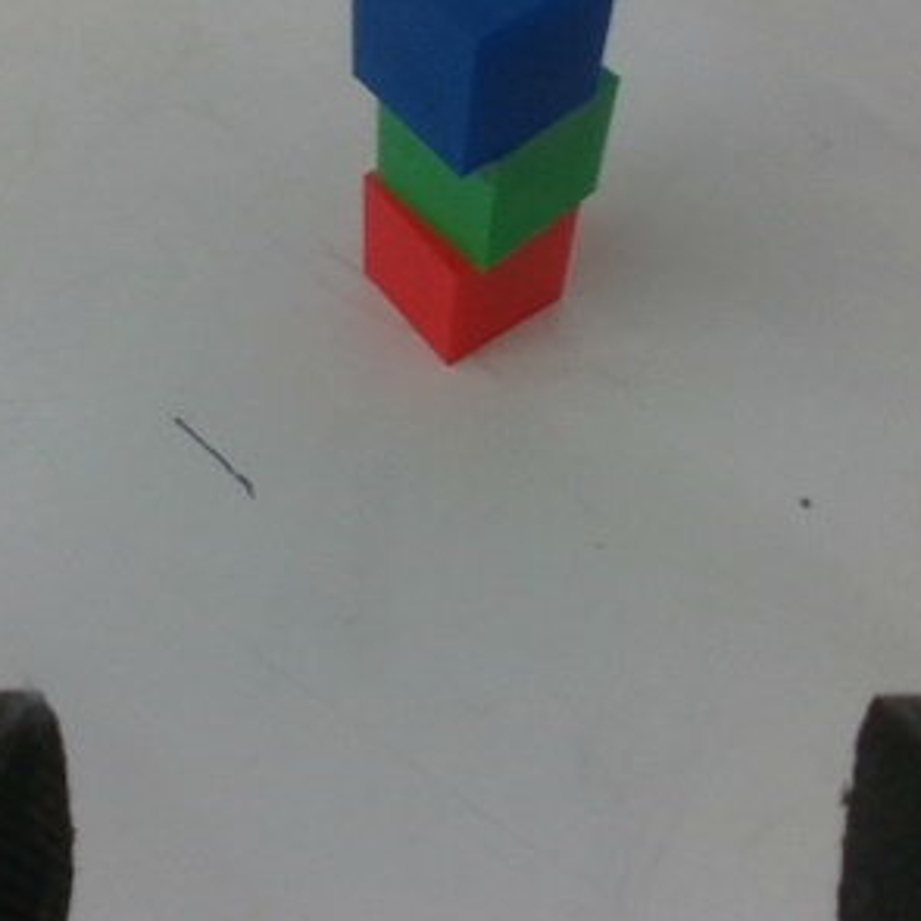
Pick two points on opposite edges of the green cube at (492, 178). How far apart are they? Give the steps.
Actual span ≈ 6.5 cm
Endpoints: (395, 195), (601, 160)
Span in pixels = √((601 − 395)² + (195 − 160)²) = 209 px
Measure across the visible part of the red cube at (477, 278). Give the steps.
Actual span ≈ 6.7 cm
Endpoints: (367, 259), (560, 294)
Span in pixels = √((560 − 367)² + (294 − 259)²) = 196 px
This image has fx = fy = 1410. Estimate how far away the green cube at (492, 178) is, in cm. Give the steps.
Distance = focal length × actual span ÷ span in pixels = 1410 × 6.5 ÷ 209 = 43.9 cm
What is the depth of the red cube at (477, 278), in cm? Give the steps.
Distance = focal length × actual span ÷ span in pixels = 1410 × 6.7 ÷ 196 = 48.2 cm
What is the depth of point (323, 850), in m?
0.396
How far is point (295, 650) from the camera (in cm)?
42.5
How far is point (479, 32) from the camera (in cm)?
35.3
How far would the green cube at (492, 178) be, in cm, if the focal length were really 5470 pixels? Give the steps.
Distance = focal length × actual span ÷ span in pixels = 5470 × 6.5 ÷ 209 = 170.1 cm
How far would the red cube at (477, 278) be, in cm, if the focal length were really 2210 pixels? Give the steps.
Distance = focal length × actual span ÷ span in pixels = 2210 × 6.7 ÷ 196 = 75.5 cm
